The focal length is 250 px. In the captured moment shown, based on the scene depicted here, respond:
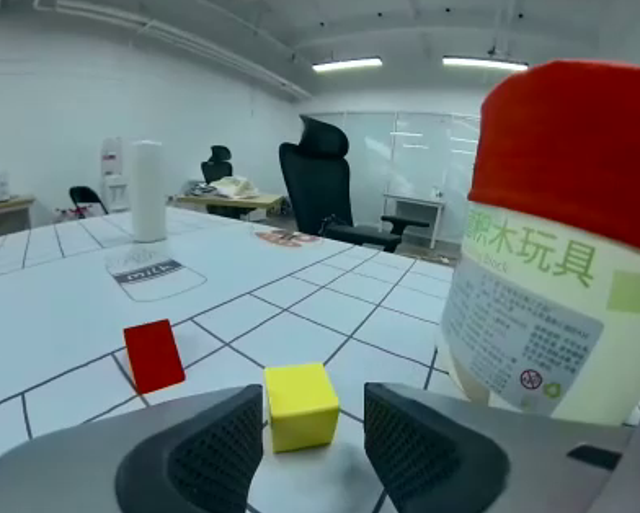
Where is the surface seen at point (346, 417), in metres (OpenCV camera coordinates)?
(0.015, 0.089, 0.121)

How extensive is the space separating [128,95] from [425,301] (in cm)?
406.9

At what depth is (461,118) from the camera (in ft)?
12.57

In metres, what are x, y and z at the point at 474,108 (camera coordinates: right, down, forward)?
(2.780, -2.683, 3.688)

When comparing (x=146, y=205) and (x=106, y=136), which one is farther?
(x=106, y=136)

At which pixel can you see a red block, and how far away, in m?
(152, 353), 0.128 m

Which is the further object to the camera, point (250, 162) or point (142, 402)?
point (250, 162)

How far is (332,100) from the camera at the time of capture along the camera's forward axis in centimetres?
492.7

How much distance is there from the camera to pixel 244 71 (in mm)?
3713

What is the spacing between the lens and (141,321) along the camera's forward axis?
18.0 centimetres

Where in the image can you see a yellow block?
(299, 407)

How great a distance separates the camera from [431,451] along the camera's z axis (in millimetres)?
55

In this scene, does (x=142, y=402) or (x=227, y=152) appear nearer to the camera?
(x=142, y=402)

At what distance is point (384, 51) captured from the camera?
400.1cm

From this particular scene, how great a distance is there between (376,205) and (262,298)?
4911mm

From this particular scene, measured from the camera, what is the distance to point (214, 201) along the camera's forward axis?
4.700 feet

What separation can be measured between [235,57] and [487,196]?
15.165 feet

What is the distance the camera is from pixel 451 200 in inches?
164.67

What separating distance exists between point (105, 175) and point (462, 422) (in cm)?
375.9
